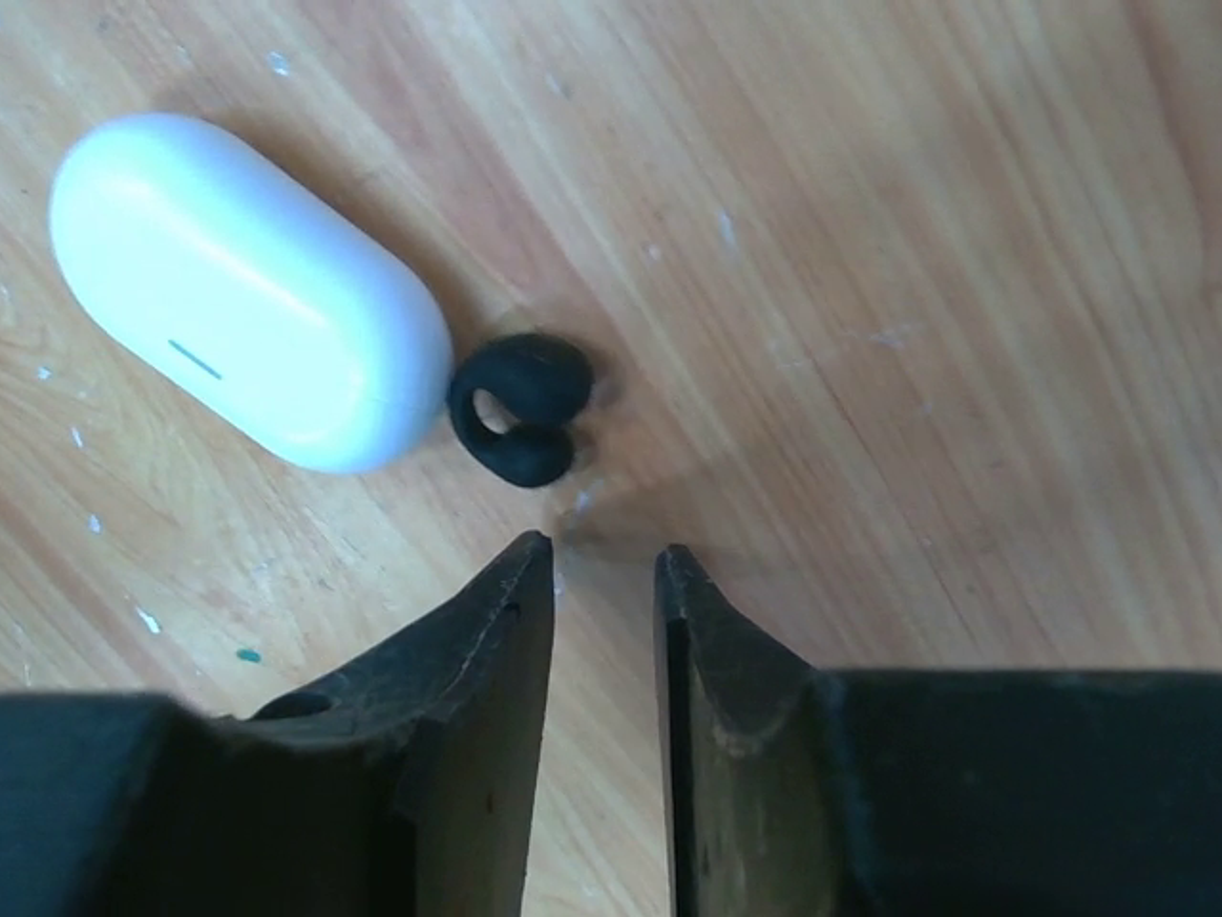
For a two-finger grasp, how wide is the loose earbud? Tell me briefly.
Just about 2.1 centimeters.
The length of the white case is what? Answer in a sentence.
My estimate is 6.5 centimeters.
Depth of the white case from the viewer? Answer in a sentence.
I'd estimate 11.8 centimeters.
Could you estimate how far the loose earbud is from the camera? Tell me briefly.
About 12.9 centimeters.
